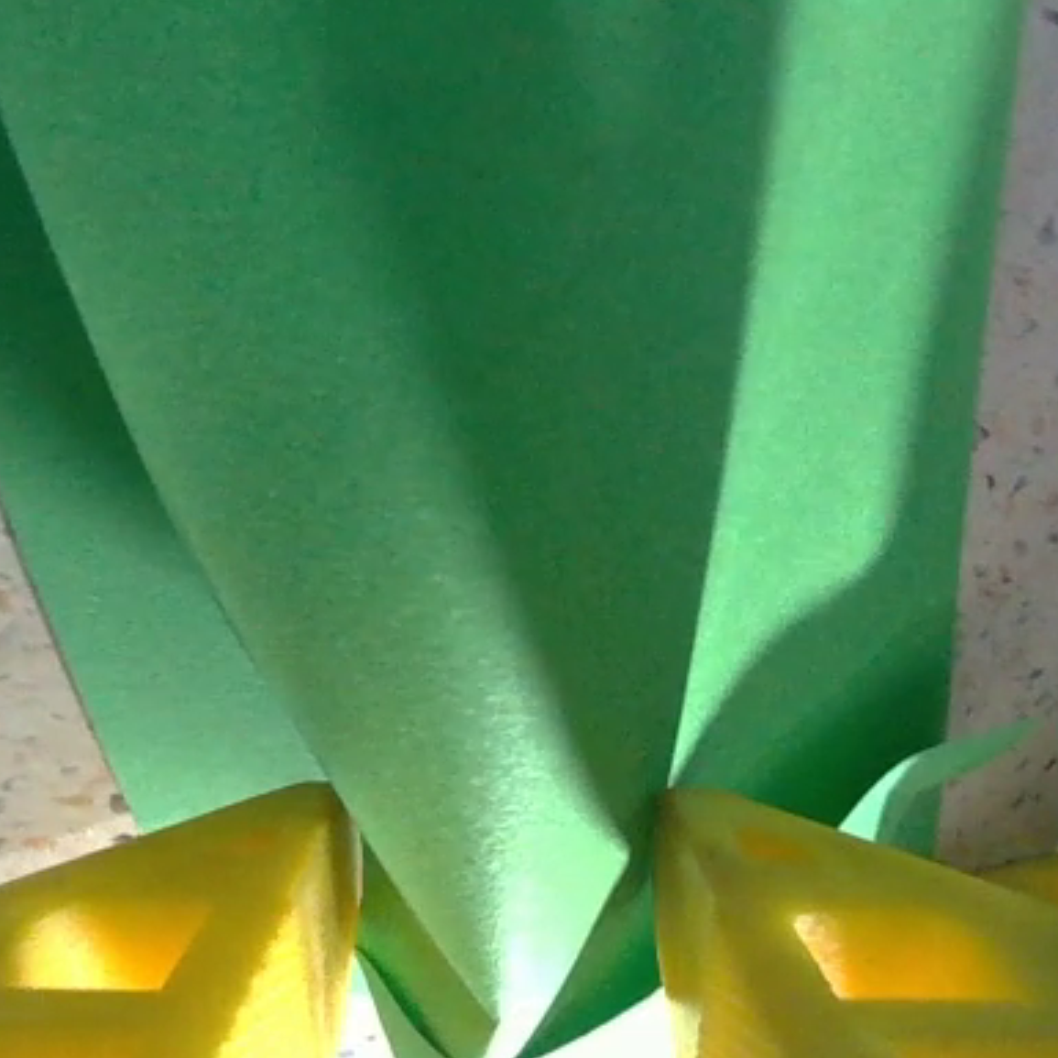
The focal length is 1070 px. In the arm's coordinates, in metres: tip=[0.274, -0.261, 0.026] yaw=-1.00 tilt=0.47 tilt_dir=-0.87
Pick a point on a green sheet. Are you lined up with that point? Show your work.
Green sheet: pixel (443, 212)
Going straight down, the gripper lands at: (465, 788)
Gap right in the image: about 0.002 m
Gap up in the image: about 0.052 m
Image right, in the arm's axes = (cos(yaw), sin(yaw)) = (cos(-1.00), sin(-1.00)) = (0.540, -0.841)
Image up, in the arm's axes = (-sin(yaw), cos(yaw)) = (0.841, 0.540)
Move = gap right * image right + gap up * image up = 0.002 * (0.540, -0.841) + 0.052 * (0.841, 0.540) = (0.045, 0.026) m
Target = tip + move = (0.274, -0.261) + (0.045, 0.026) = (0.319, -0.235) m
Length of the move = sqrt(0.045^2 + 0.026^2) = 0.052 m
Lined up (within 0.02 m)? 0.052 >= 0.02, so no
